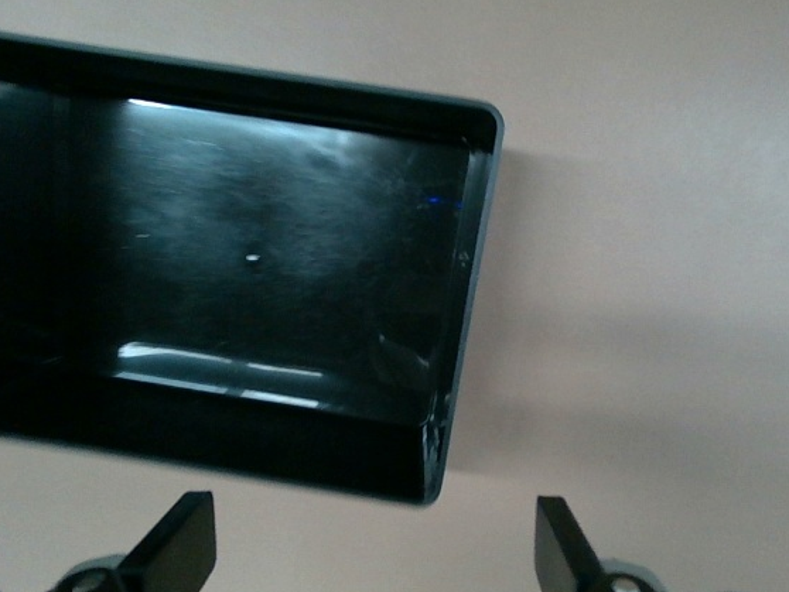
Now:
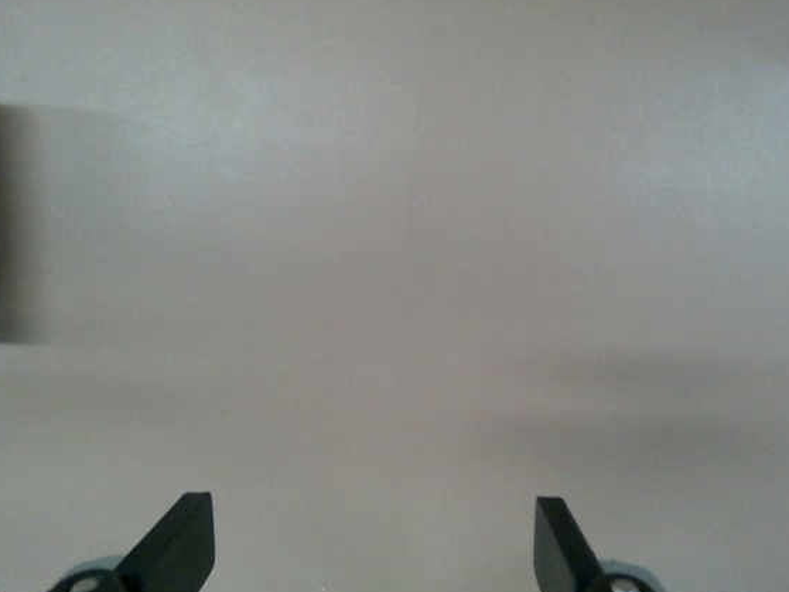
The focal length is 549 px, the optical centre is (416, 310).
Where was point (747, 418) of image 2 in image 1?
[755, 587]
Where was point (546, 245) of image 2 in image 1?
[512, 349]
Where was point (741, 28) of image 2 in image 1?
out of view
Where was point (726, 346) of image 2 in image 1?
[736, 496]
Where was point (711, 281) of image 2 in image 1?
[726, 414]
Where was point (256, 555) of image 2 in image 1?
out of view
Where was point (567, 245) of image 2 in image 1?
[540, 351]
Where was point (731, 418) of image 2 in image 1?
[735, 585]
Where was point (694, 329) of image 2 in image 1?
[698, 472]
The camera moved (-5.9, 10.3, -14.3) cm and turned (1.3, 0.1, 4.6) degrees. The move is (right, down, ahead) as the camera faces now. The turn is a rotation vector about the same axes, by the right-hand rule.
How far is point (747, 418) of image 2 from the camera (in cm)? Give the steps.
Same point in image 1: (755, 587)
Lens distortion: small
Without the rotation = (755, 587) rotated by (-1.3, -0.1, -4.6) degrees = (779, 574)
Disparity in y = 574 - 418 = 156 px
Pixels from centre = 574 - 310 = 264 px
Depth = (focal length · move down - pixels from centre · move ahead) / disparity = (549 · 10.3 - 264 · (-14.3)) / 156 = (5654.7 - (-3775.2)) / 156 = 9429.9 / 156 = 60.4 cm
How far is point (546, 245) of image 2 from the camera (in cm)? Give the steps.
Same point in image 1: (512, 349)
Lens distortion: small
Without the rotation = (512, 349) rotated by (-1.3, -0.1, -4.6) degrees = (514, 354)
Disparity in y = 354 - 245 = 109 px
Pixels from centre = 354 - 310 = 44 px
Depth = (focal length · move down - pixels from centre · move ahead) / disparity = (549 · 10.3 - 44 · (-14.3)) / 109 = (5654.7 - (-629.2)) / 109 = 6283.9 / 109 = 57.7 cm
